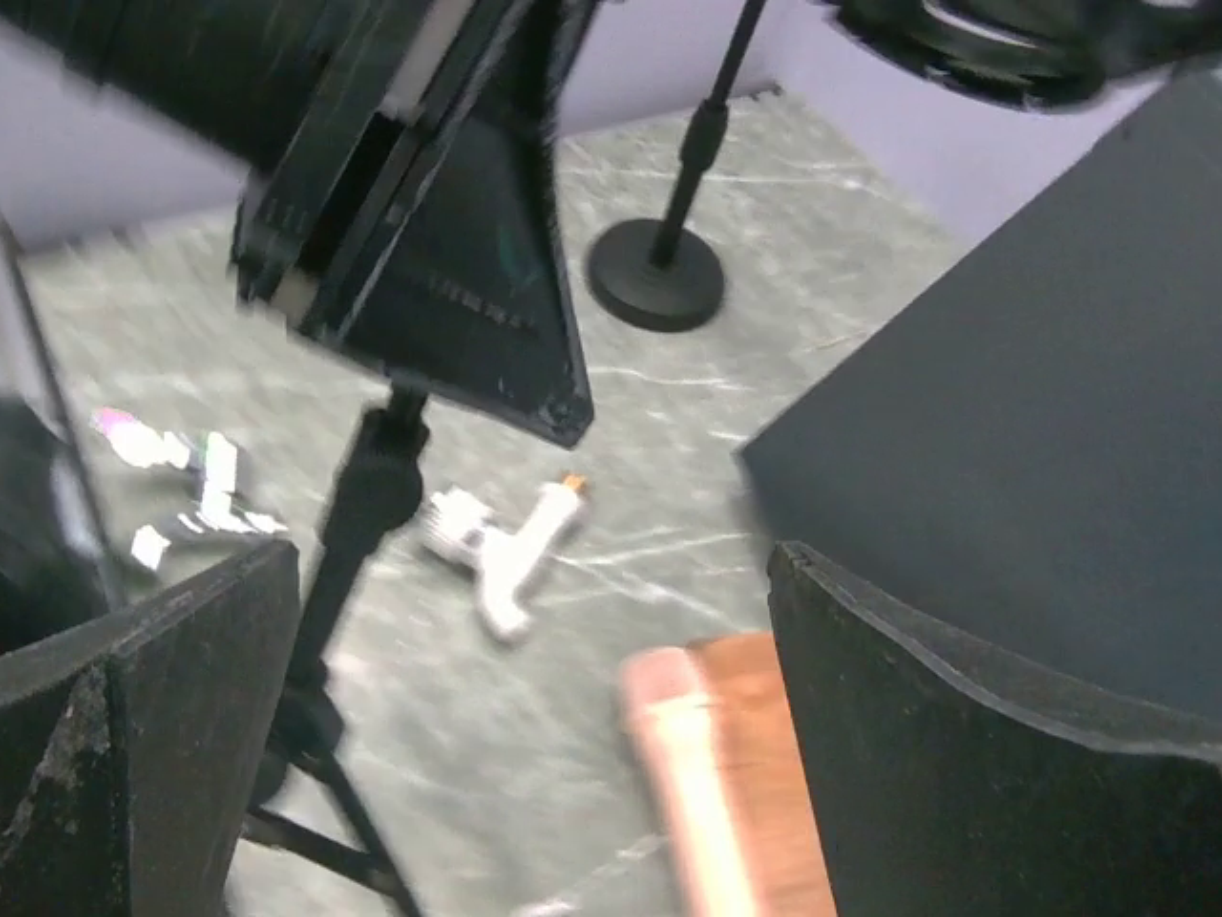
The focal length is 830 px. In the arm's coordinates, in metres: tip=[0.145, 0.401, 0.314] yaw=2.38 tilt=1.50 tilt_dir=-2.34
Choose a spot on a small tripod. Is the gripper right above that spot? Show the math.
Small tripod: at (375, 505)
Where the gripper would land: (468, 863)
Gap right in the picture: about -0.034 m
Gap up in the picture: about 0.038 m
Picture right, in the arm's axes = (cos(yaw), sin(yaw)) = (cos(2.38), sin(2.38)) = (-0.724, 0.690)
Picture up, in the arm's axes = (-sin(yaw), cos(yaw)) = (-0.690, -0.724)
Move = gap right * picture right + gap up * picture up = -0.034 * (-0.724, 0.690) + 0.038 * (-0.690, -0.724) = (-0.002, -0.051) m
New position = tip + move = (0.145, 0.401) + (-0.002, -0.051) = (0.143, 0.350) m
Length of the move = sqrt((-0.002)^2 + (-0.051)^2) = 0.051 m
Lined up (within 0.02 m)? 0.051 >= 0.02, so no
